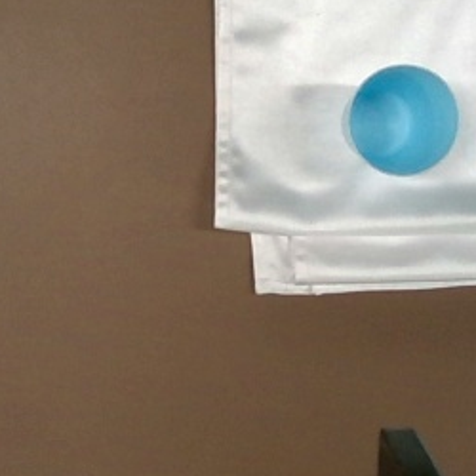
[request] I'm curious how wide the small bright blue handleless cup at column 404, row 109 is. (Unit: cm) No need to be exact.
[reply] Approx. 8 cm
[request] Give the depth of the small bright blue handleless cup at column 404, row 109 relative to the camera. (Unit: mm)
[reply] Approx. 539 mm
